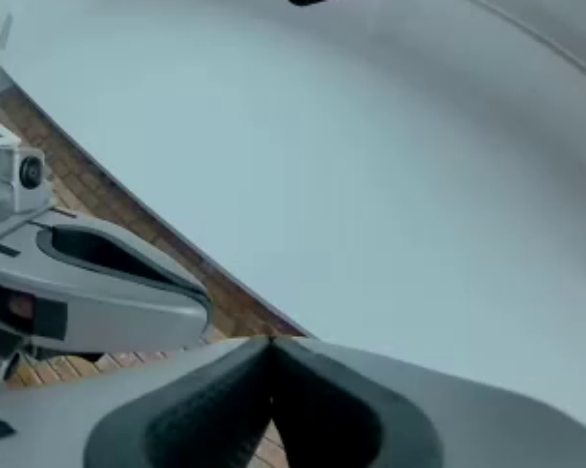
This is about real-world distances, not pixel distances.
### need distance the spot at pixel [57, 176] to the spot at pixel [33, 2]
1.276 meters

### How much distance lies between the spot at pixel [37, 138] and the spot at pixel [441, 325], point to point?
1.876 meters

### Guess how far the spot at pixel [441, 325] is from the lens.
0.883 meters

